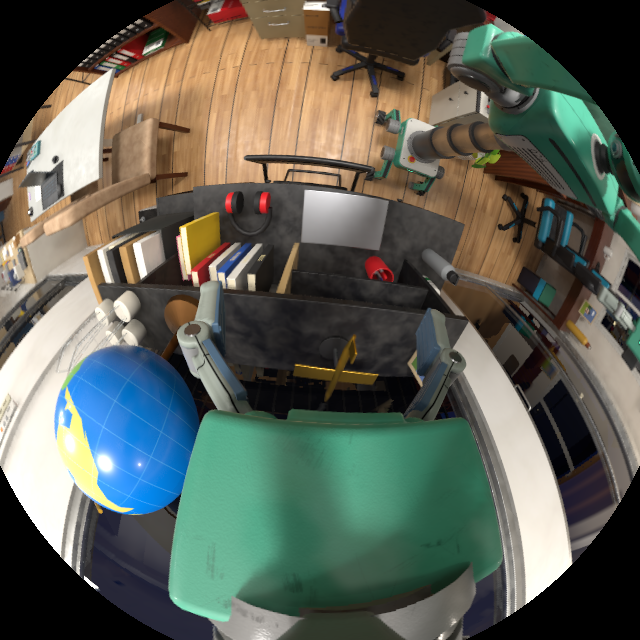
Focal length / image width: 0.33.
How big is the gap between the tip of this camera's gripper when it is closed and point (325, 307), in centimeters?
28.1

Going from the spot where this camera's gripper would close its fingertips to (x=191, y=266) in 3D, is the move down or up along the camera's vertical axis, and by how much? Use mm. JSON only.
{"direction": "up", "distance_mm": 158}

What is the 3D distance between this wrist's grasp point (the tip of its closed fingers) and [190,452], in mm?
271

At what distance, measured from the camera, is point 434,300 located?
0.564 m

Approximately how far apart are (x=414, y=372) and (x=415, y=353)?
47 mm

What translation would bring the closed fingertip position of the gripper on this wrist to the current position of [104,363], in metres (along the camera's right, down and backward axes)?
(-0.271, 0.061, -0.034)

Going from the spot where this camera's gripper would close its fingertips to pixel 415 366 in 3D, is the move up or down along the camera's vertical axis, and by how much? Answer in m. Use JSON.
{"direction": "down", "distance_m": 0.120}

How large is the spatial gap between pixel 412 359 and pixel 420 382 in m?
0.063

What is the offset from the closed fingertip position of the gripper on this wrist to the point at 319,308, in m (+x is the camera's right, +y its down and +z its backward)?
(-0.006, -0.015, -0.281)

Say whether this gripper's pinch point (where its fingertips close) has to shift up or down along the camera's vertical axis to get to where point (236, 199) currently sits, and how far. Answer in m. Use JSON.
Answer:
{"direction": "up", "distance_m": 0.387}

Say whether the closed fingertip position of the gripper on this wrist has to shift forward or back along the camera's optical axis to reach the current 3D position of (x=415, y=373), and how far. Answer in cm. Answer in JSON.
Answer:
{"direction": "forward", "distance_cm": 34.4}

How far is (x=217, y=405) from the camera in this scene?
62 mm

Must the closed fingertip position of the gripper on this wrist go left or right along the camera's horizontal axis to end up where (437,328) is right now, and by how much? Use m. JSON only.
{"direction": "right", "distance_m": 0.061}

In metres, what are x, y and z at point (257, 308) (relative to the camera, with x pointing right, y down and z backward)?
(-0.124, -0.023, -0.407)

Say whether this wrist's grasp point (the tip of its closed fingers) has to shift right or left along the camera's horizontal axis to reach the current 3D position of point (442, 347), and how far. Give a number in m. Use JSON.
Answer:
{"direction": "right", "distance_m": 0.057}

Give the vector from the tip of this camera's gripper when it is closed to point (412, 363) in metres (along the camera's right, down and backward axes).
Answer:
(0.225, 0.115, -0.357)

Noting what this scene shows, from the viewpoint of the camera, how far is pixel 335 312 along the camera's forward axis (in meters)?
0.414

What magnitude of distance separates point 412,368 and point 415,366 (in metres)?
0.013

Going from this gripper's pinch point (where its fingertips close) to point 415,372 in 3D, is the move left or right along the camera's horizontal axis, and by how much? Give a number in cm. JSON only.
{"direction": "right", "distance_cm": 22.8}

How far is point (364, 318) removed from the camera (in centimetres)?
42.3
